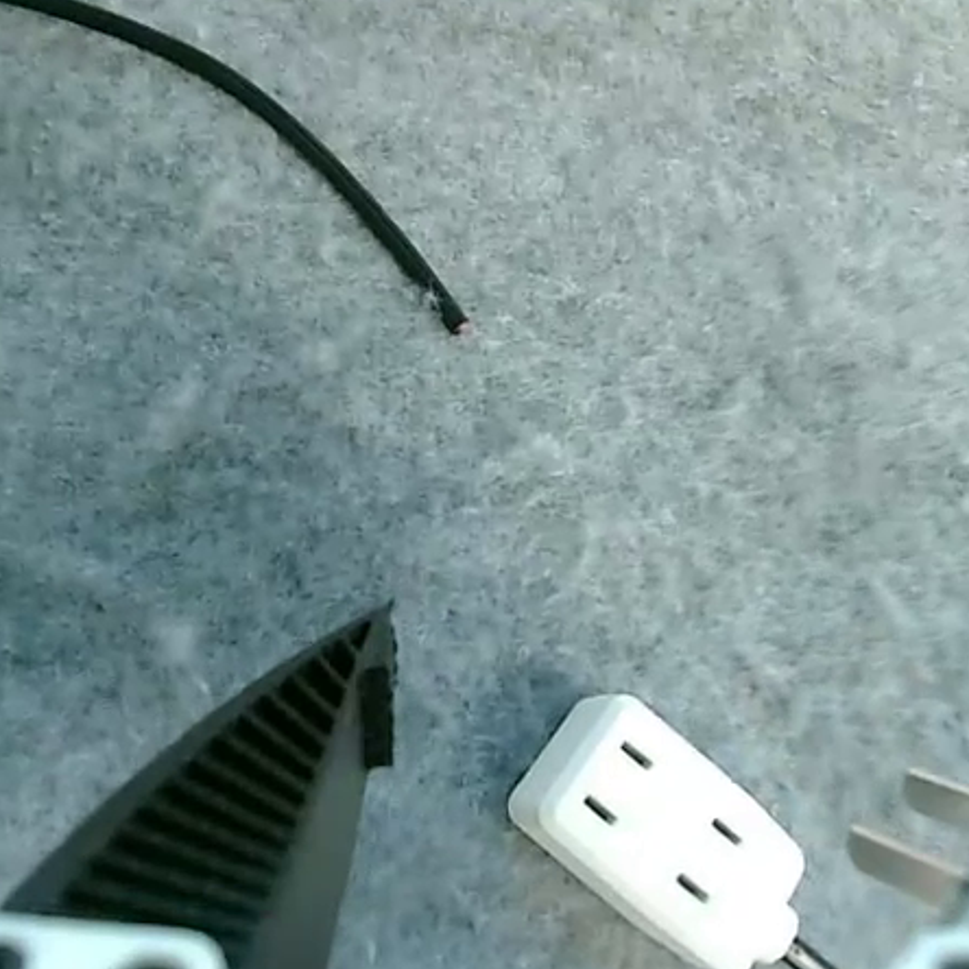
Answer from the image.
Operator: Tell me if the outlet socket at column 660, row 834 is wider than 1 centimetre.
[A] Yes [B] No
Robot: [A]
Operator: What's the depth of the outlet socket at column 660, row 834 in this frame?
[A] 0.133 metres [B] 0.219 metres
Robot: [A]
